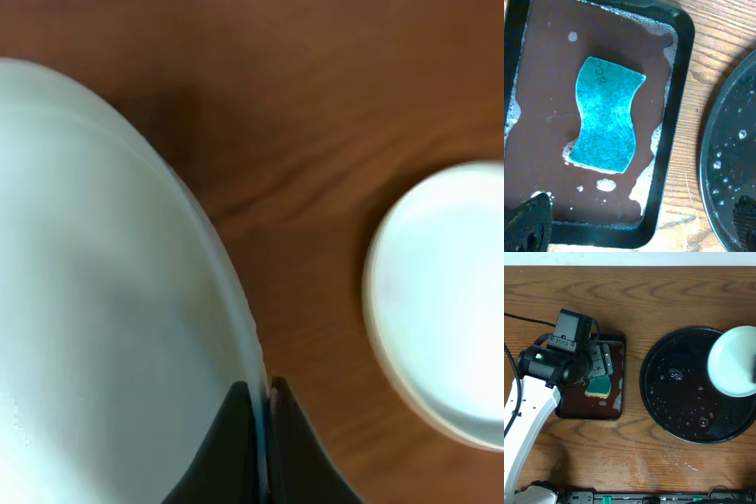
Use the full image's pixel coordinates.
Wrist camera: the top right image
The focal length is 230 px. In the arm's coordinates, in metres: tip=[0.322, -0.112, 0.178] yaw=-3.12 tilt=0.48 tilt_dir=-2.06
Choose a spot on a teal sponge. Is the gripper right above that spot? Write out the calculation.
Teal sponge: at (605, 115)
Where the gripper would land: (605, 150)
Error right in the picture ≈ 0.000 m
Error up in the picture ≈ 0.038 m
Picture right, in the arm's axes = (cos(yaw), sin(yaw)) = (cos(-3.12), sin(-3.12)) = (-1.000, -0.022)
Picture up, in the arm's axes = (-sin(yaw), cos(yaw)) = (0.022, -1.000)
Move = error right × picture right + error up × picture up = 0.000 × (-1.000, -0.022) + 0.038 × (0.022, -1.000) = (0.001, -0.038) m
New position = tip + move = (0.322, -0.112) + (0.001, -0.038) = (0.323, -0.150) m
Length of the move = √(0.001² + (-0.038)²) = 0.038 m
Lined up (within 0.02 m)? 0.038 ≥ 0.02, so no
